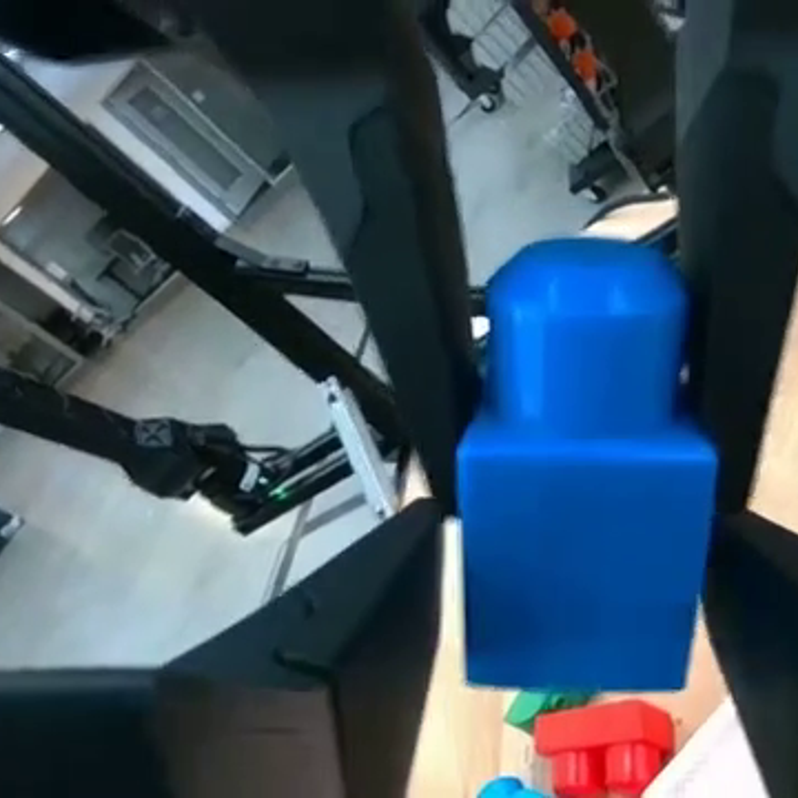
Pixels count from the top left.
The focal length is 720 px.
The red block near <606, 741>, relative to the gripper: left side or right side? Right
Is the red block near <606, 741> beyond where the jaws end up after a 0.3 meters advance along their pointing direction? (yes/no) No
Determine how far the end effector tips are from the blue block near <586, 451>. About 2.8 centimeters
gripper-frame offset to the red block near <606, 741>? Right 4.1 centimeters; down 21.5 centimeters; forward 16.6 centimeters
